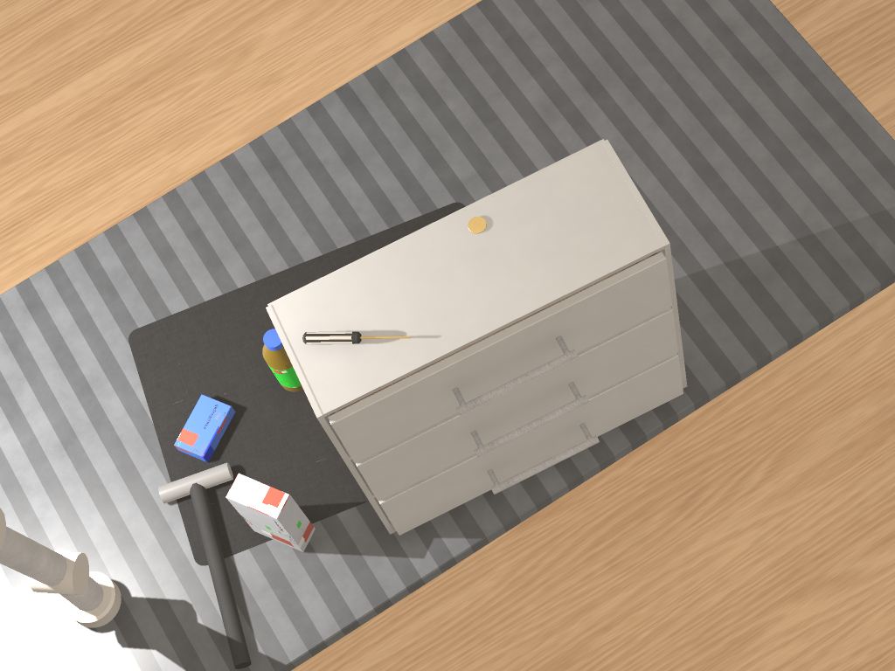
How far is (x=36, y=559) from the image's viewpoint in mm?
2404

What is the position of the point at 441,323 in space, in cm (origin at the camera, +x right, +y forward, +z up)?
(-0.7, 224.7, 1.5)

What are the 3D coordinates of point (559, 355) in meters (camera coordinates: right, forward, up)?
(0.146, 2.346, -0.026)

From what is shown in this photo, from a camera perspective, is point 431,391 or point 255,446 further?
point 255,446

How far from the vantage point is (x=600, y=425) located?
2608 millimetres

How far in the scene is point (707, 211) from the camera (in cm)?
277.0

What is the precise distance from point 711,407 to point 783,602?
394 millimetres

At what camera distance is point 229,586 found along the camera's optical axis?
2628 mm

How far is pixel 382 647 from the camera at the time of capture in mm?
3287

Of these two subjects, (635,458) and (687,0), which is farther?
(635,458)

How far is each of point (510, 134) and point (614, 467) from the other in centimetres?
76.6

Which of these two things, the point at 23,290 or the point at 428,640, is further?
the point at 428,640

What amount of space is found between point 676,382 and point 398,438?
472mm

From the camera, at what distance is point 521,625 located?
10.699ft

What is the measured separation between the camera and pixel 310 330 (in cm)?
227.4

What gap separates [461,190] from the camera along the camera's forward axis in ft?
9.377

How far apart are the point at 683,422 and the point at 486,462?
3.002 ft
